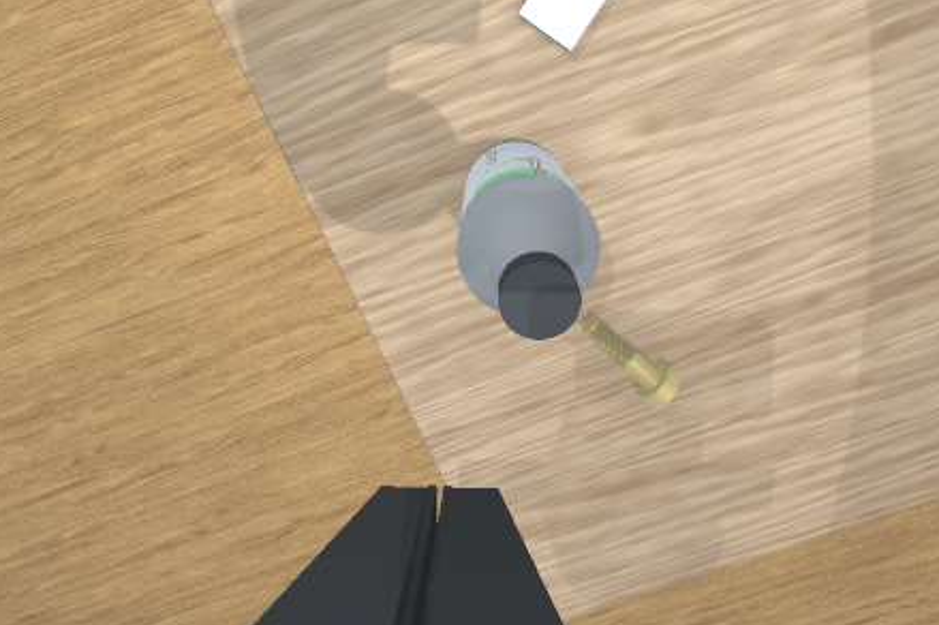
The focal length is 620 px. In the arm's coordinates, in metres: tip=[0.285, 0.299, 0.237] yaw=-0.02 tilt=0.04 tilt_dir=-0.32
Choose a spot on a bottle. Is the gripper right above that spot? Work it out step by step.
Bottle: at (522, 230)
Spot straight below the gripper: (469, 221)
Gap right in the picture ~ 0.022 m
Gap up in the picture ~ 0.003 m
Picture right, in the arm's axes = (cos(yaw), sin(yaw)) = (cos(-0.02), sin(-0.02)) = (1.000, -0.020)
Picture up, in the arm's axes = (-sin(yaw), cos(yaw)) = (0.020, 1.000)
Move = gap right * picture right + gap up * picture up = 0.022 * (1.000, -0.020) + 0.003 * (0.020, 1.000) = (0.022, 0.003) m
New position = tip + move = (0.285, 0.299) + (0.022, 0.003) = (0.307, 0.302) m
Distance to move = sqrt(0.022**2 + 0.003**2) = 0.022 m
Lined up (within 0.02 m)? 0.022 >= 0.02, so no
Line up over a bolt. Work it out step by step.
Bolt: at (649, 377)
Spot straight below the gripper: (469, 221)
Gap right in the picture ~ 0.122 m
Gap up in the picture ~ -0.143 m
Picture right, in the arm's axes = (cos(yaw), sin(yaw)) = (cos(-0.02), sin(-0.02)) = (1.000, -0.020)
Picture up, in the arm's axes = (-sin(yaw), cos(yaw)) = (0.020, 1.000)
Move = gap right * picture right + gap up * picture up = 0.122 * (1.000, -0.020) + (-0.143) * (0.020, 1.000) = (0.119, -0.145) m
New position = tip + move = (0.285, 0.299) + (0.119, -0.145) = (0.404, 0.154) m
Distance to move = sqrt(0.119**2 + (-0.145)**2) = 0.188 m
Already lined up (within 0.02 m)? 0.188 >= 0.02, so no
